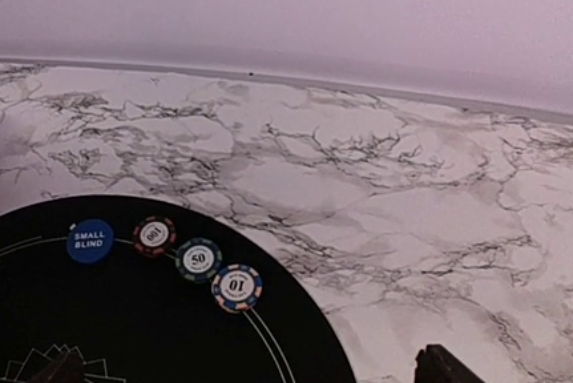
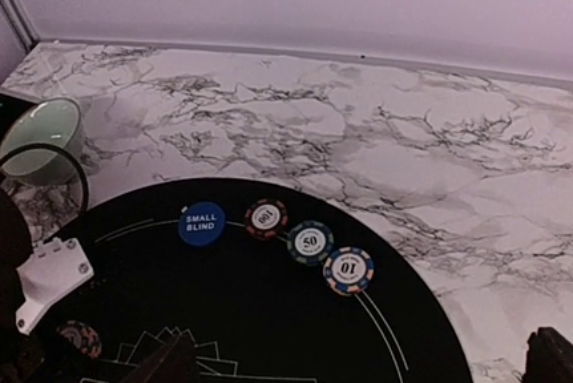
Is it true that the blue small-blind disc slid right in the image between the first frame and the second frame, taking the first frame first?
yes
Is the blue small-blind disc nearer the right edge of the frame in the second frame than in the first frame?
yes
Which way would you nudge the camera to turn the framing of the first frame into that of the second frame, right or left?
left
